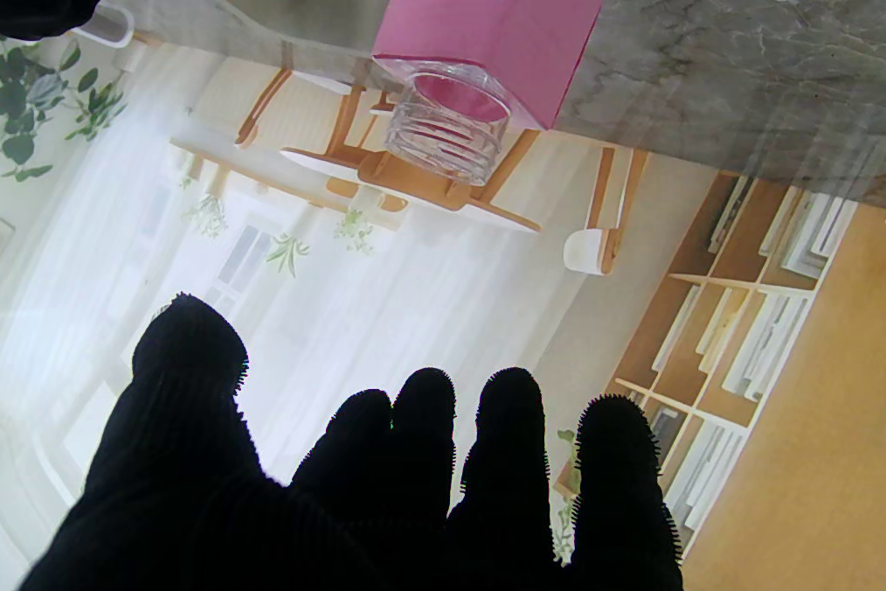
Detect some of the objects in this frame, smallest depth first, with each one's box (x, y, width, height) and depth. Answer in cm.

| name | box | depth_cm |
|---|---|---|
| pink square bottle | [373, 0, 229, 185] | 16.2 |
| white plastic object | [564, 228, 45, 47] | 48.4 |

